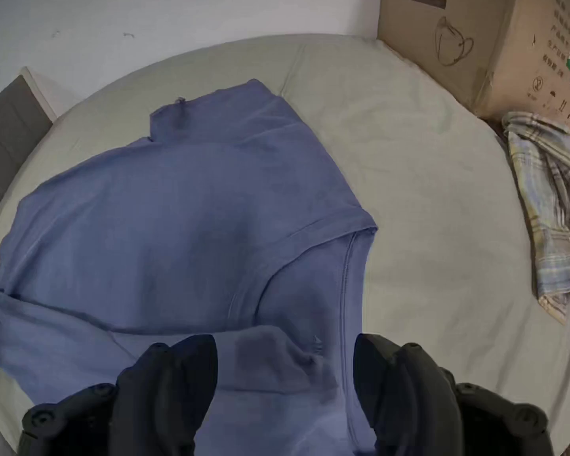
sensor-to-shirt near (171, 226) distance	0.195 m
measured depth of point (254, 360)	0.165 m
measured depth of point (275, 127)	0.252 m
